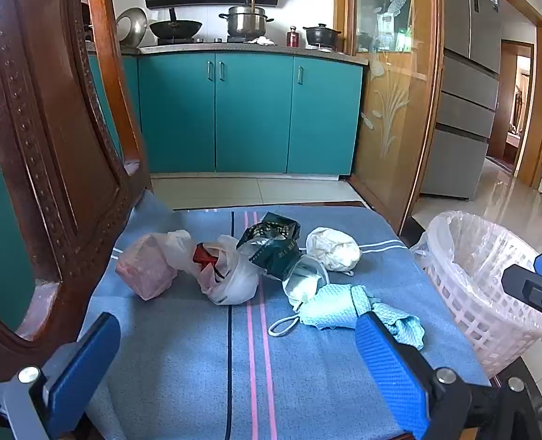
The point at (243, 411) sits 20 cm from the camera.
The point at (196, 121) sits 151 cm from the camera.
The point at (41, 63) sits 16 cm from the camera.
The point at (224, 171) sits 169 cm from the camera.
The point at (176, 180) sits 164 cm from the camera.
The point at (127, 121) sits 39 cm from the camera.
